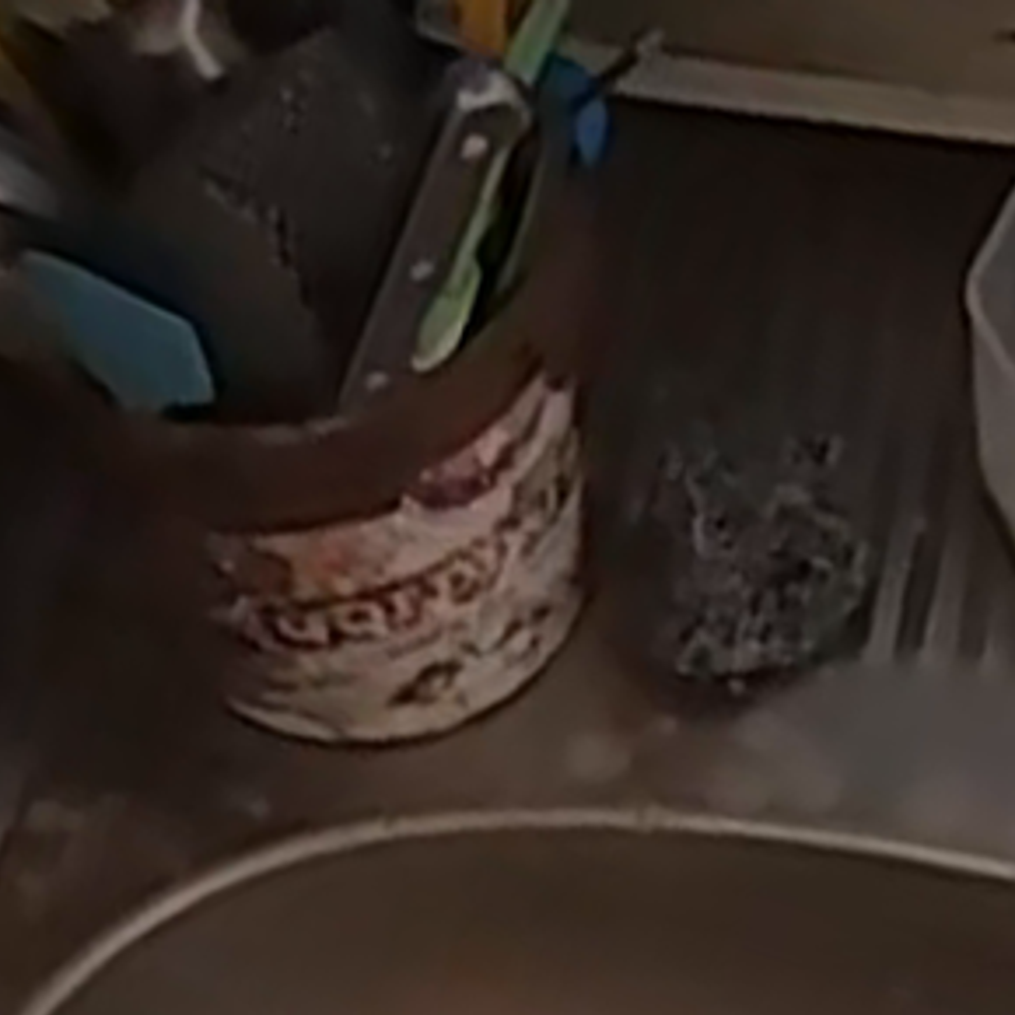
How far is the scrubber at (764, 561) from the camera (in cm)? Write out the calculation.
Edge pixels: (764, 441), (762, 682)
True size: about 5.9 cm
Size in the image = sqrt((764 - 762)^2 + (682 - 441)^2) = 241 px
Focal length: about 2560 px
Depth = focal length * true size / size in the image = 2560 * 5.9 / 241 = 62.7 cm
